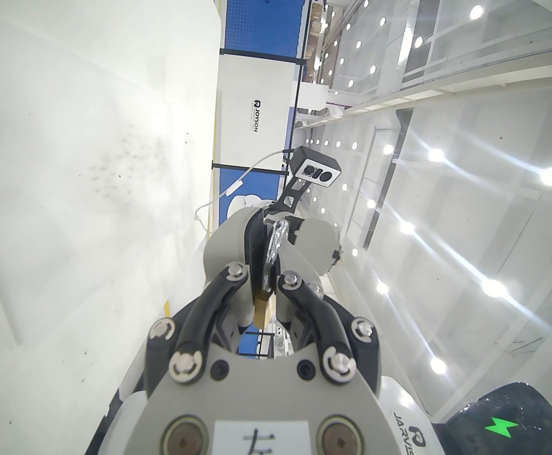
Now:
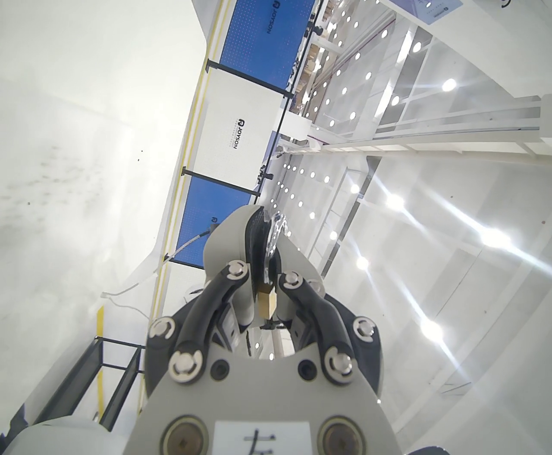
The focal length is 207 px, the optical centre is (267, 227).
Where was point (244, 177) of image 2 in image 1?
[269, 159]
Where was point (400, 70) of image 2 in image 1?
[418, 8]
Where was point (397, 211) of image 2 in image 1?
[440, 165]
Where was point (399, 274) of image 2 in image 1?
[451, 233]
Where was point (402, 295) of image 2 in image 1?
[457, 255]
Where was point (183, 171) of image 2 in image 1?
[212, 164]
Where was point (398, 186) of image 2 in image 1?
[437, 137]
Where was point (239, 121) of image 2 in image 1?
[255, 103]
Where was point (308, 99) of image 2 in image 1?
[320, 63]
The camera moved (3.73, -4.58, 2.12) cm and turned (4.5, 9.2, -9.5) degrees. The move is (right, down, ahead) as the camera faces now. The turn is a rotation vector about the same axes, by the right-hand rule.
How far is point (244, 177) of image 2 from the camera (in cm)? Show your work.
In image 1: (269, 159)
Lens distortion: small
With the camera's turn undone = (269, 159) rotated by (-4.5, -9.2, 9.5) degrees = (246, 175)
Shift in x = 246 - 244 = 2 px, too small to triangulate
Depth by eye ≈ 301.5 cm
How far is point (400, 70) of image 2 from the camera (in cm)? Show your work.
In image 1: (418, 8)
Lens distortion: too large to triangulate
Depth by eye ≈ 672.2 cm
